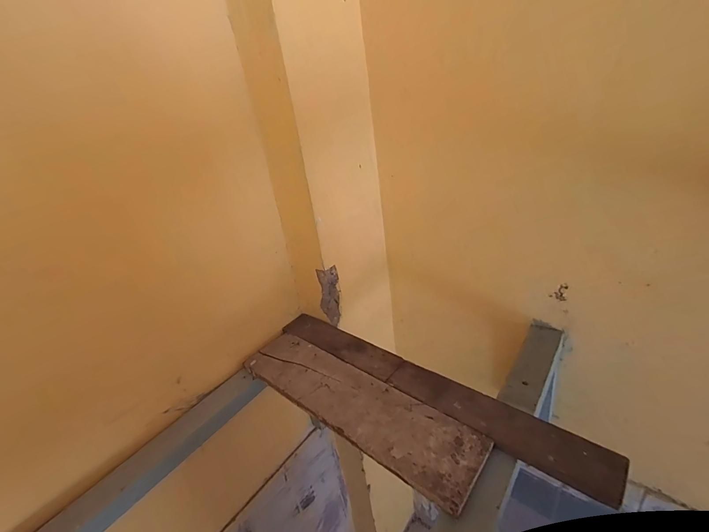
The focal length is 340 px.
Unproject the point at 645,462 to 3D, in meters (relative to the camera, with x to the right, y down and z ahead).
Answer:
(0.618, 0.417, 0.715)

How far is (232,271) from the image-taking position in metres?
0.712

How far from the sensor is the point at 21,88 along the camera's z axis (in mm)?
409

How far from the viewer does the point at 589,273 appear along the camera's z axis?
636mm

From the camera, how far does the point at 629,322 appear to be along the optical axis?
63.6 centimetres

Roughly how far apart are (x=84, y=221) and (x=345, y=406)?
504 millimetres

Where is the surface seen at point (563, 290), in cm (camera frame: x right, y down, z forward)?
(41.8, 5.0, 67.3)

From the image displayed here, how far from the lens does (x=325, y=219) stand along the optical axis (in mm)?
711

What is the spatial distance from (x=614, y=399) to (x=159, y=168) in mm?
996

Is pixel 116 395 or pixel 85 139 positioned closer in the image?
pixel 85 139

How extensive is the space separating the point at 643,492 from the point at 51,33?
1324 mm

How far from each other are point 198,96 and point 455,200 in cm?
54.9

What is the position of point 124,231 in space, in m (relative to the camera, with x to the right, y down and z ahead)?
(-0.380, -0.056, 0.555)

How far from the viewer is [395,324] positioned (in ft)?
3.253

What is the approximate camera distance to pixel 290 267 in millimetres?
789

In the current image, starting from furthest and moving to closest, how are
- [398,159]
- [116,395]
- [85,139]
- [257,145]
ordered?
[398,159] → [257,145] → [116,395] → [85,139]

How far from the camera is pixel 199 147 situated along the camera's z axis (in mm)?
621

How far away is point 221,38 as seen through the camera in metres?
0.600

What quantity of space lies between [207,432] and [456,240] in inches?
25.95

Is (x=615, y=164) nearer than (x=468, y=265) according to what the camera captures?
Yes

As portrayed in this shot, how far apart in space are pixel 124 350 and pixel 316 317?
0.389 metres

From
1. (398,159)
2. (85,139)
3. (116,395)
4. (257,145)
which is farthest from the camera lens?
(398,159)

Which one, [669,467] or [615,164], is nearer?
[615,164]
